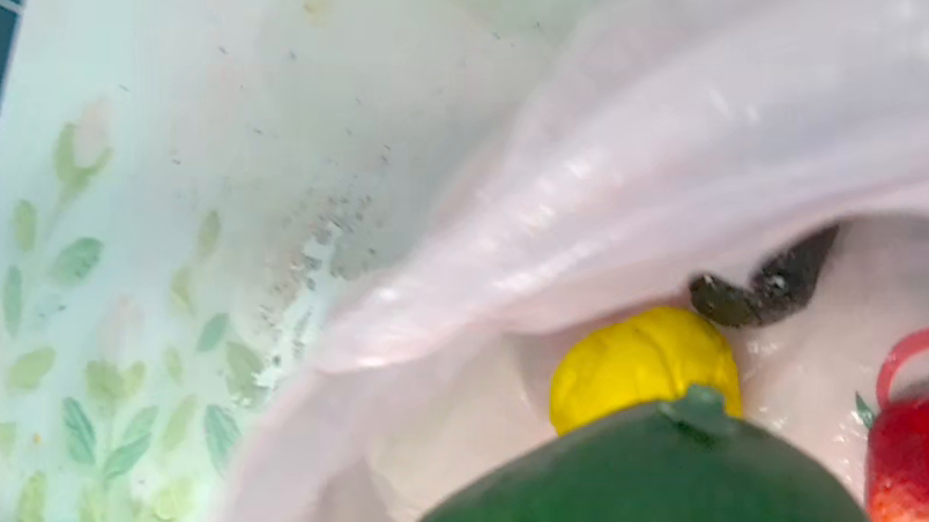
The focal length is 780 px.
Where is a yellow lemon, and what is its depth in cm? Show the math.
Pixel: (658, 355)
Opposite edges: (554, 376), (734, 357)
Size in pixels = √((734 - 554)² + (376 - 357)²) = 181 px
Real size ≈ 6.3 cm
Distance from the camera = focal length · real size / size in pixels = 780 · 6.3 / 181 = 27.1 cm
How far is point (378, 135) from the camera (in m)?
0.402
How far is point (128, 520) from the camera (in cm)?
44.4
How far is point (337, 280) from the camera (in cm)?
40.1
